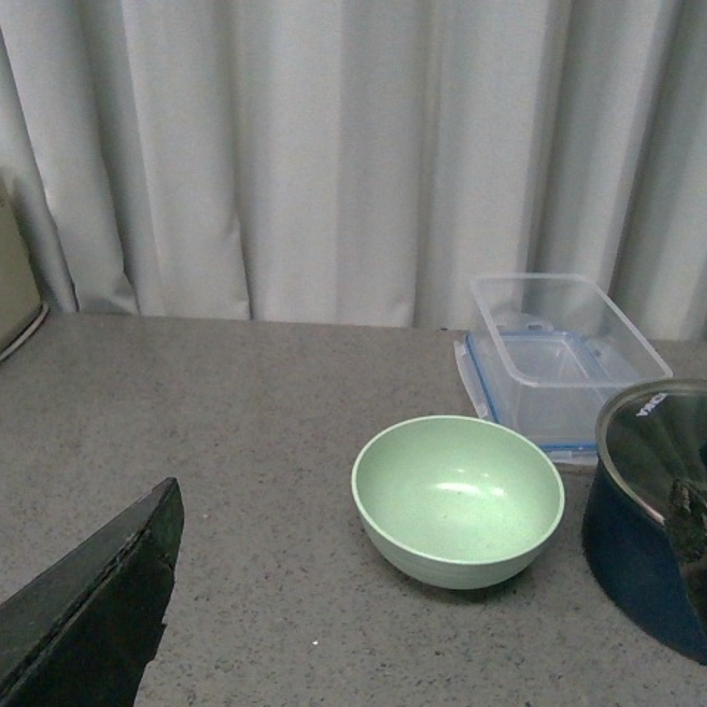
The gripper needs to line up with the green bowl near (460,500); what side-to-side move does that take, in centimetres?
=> 6.1 right
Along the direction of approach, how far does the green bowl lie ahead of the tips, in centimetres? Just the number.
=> 24.6
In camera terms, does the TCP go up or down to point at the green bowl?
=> down
